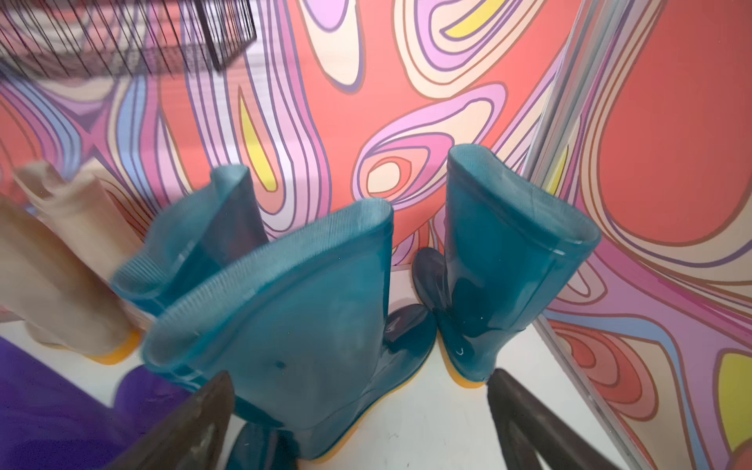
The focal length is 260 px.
Query: Tell me the sideways distance I'd have to cover to line up with the boot at pixel (521, 240).
Result: 0.123 meters to the right.
Query: What forward distance along the gripper's axis separates the fingertips from the boot at pixel (521, 240)?
Result: 0.122 meters.
